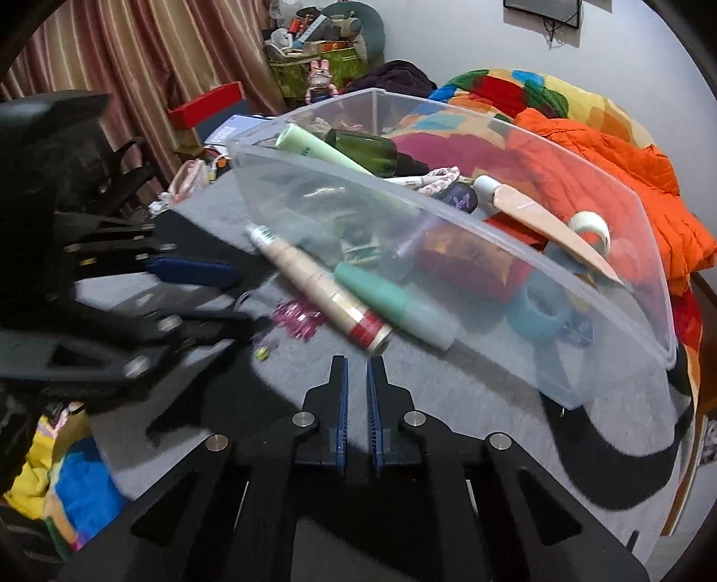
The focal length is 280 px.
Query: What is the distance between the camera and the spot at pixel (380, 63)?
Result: ~128.6 centimetres
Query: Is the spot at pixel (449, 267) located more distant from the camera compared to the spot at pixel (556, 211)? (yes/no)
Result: No
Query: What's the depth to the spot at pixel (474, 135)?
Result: ~18.3 centimetres
